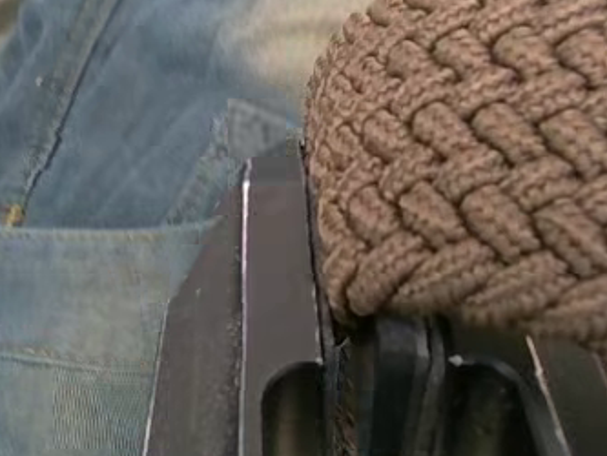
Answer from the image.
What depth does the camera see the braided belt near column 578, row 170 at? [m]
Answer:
about 0.063 metres
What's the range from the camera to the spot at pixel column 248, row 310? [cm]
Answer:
about 6.4 centimetres
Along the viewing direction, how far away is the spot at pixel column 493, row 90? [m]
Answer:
about 0.068 metres
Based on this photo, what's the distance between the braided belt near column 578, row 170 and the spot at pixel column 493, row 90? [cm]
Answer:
about 1.1 centimetres
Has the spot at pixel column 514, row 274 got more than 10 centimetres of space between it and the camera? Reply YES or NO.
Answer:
NO
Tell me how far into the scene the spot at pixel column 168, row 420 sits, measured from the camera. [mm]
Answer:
about 61 millimetres
